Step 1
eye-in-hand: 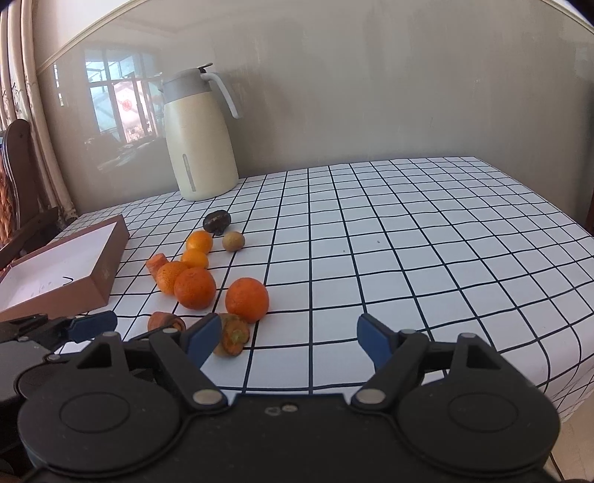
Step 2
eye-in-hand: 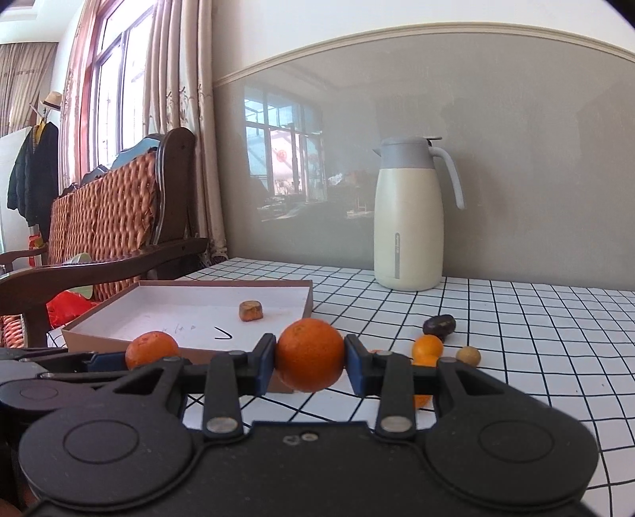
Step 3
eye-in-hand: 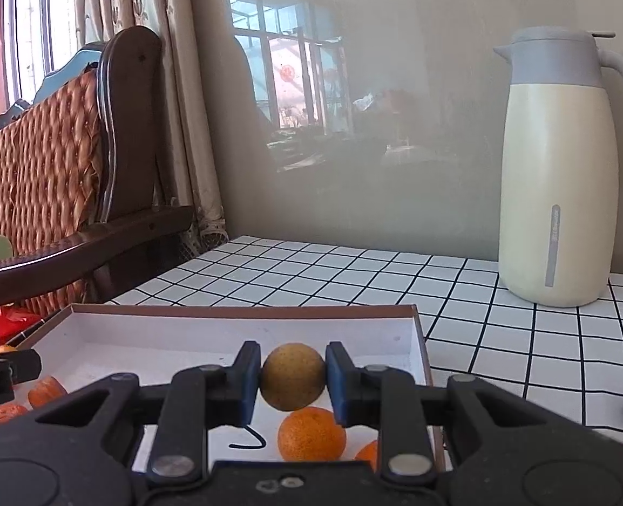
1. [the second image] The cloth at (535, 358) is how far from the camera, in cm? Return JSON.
{"value_cm": 25.7}
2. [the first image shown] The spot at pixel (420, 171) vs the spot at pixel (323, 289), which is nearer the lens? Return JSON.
{"value": "spot at pixel (323, 289)"}
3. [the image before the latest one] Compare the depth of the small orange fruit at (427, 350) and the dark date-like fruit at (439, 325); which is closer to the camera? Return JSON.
{"value": "small orange fruit"}
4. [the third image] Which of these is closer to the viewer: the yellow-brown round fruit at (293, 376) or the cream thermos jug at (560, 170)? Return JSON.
{"value": "yellow-brown round fruit"}
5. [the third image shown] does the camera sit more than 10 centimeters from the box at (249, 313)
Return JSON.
{"value": true}
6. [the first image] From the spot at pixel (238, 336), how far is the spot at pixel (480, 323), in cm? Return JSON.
{"value_cm": 19.5}
